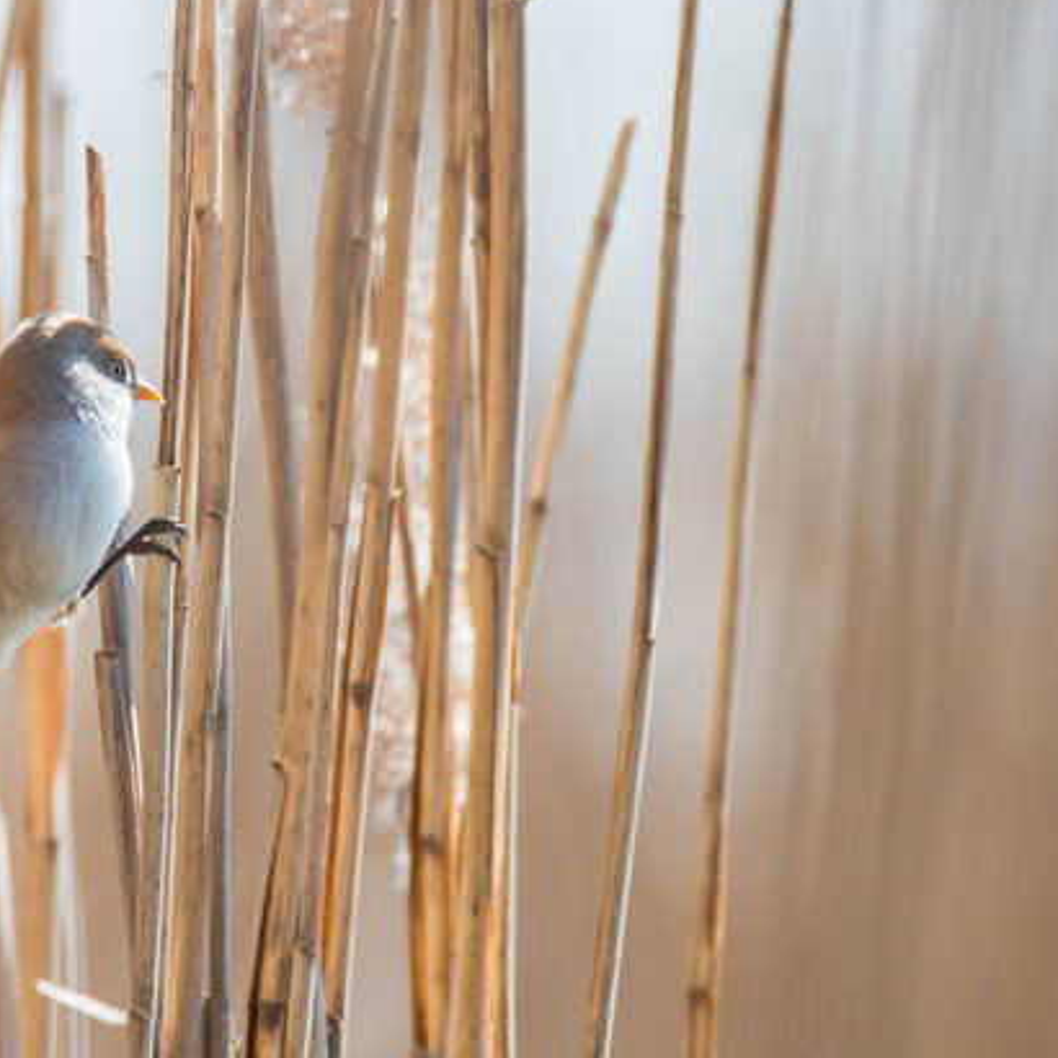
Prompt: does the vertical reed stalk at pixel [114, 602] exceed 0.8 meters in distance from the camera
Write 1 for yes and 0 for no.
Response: 0

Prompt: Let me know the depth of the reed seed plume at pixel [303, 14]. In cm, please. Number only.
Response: 40.8

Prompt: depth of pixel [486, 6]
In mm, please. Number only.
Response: 383

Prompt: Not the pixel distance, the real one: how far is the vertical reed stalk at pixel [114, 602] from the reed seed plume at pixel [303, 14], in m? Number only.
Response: 0.119

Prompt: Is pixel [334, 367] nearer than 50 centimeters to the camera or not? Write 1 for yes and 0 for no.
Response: 1

